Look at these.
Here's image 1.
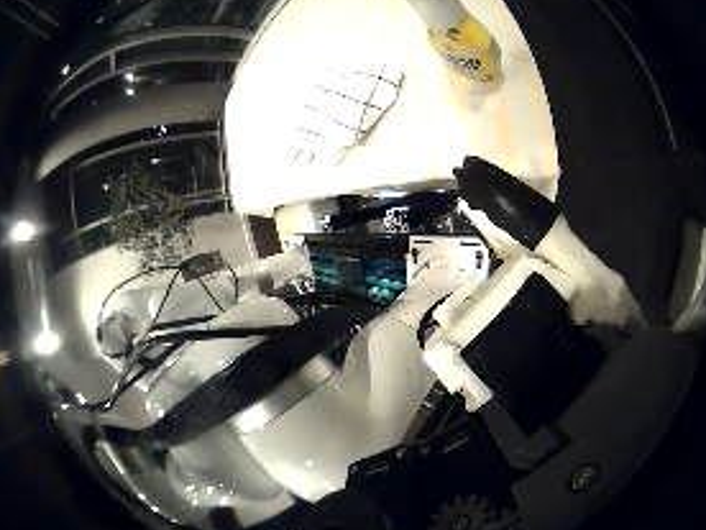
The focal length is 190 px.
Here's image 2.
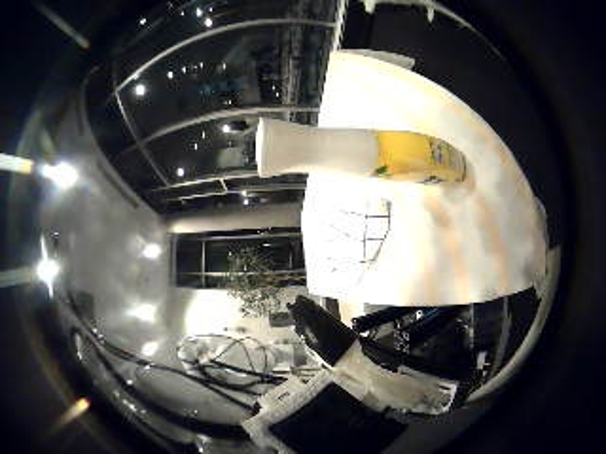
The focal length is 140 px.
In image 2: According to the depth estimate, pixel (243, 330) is 240.4cm from the camera.
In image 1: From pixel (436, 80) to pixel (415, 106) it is 6.5cm.
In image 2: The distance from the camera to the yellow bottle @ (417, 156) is 9.9cm.
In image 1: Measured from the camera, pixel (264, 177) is 78.8cm away.
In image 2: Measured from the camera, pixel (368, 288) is 37.9cm away.
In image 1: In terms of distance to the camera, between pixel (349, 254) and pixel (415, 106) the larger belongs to pixel (349, 254).
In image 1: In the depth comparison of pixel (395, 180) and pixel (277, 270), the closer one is pixel (395, 180).
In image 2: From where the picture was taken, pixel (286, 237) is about 353.0cm away.
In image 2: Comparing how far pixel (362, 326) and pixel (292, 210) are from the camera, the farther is pixel (292, 210).
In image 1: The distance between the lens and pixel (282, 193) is 71.0cm.
